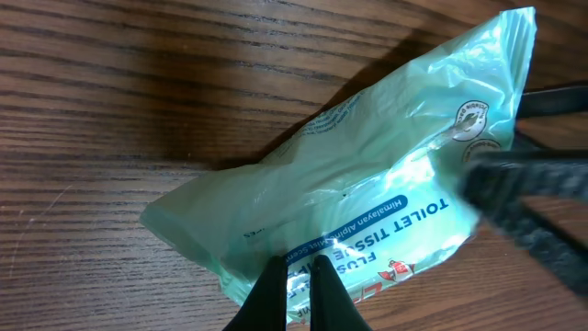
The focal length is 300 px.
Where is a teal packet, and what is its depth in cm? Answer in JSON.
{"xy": [347, 198], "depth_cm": 9.5}
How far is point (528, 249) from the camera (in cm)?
8.3
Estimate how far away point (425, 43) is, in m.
0.12
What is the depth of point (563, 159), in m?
0.07
